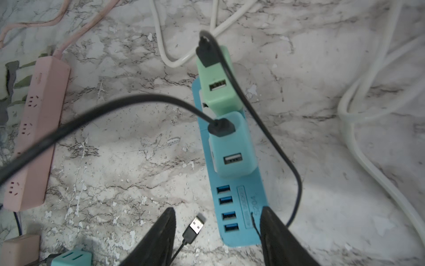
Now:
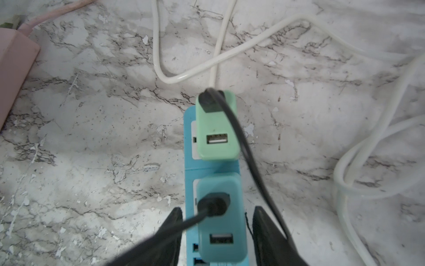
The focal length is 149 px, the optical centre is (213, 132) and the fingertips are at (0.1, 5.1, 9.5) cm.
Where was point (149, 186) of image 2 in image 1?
[174, 157]
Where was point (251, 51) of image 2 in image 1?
[243, 19]
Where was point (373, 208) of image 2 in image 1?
[384, 134]
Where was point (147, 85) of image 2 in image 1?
[158, 74]
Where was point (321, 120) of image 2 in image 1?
[320, 65]
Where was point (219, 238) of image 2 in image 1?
[231, 159]
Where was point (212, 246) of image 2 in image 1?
[226, 165]
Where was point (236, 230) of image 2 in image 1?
[243, 149]
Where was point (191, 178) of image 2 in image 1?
[206, 136]
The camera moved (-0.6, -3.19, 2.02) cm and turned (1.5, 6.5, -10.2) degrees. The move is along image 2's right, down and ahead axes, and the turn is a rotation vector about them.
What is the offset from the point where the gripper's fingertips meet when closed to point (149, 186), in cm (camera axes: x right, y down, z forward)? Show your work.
In image 1: (174, 157)
Lens distortion: small
Corrected for the turn = (174, 157) rotated by (-1.5, -6.5, 10.2) degrees = (151, 153)
Shift in y = 153 - 186 = -33 px
Pixels from centre = 153 - 132 = 21 px
Depth = (focal length × move down - pixels from centre × move ahead) / shift = (149 × (-3.19) - 21 × 2.02) / (-33) = (-475.31 - 42.42) / (-33) = -517.73 / (-33) = 15.7 cm
Right of the camera ≈ -6.7 cm
Down from the camera ≈ 5.4 cm
From the fingertips = (right, down, depth) - fingertips = (-6.7, 5.4, 15.7) - (0.1, 5.1, 9.5) = (-6.8, 0.3, 6.2) cm
If I closed now, would that point be between the fingertips? no
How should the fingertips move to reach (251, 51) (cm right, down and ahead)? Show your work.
In image 1: (243, 19)
Lens distortion: small, but non-square pixels can throw off triangulation
Estimated depth ≈ 18.0 cm
Right of the camera ≈ 4.6 cm
Down from the camera ≈ -9.1 cm
From the fingertips = (right, down, depth) - fingertips = (4.6, -9.1, 18.0) - (0.1, 5.1, 9.5) = (4.5, -14.2, 8.5) cm
If I closed now, would that point be between the fingertips? no
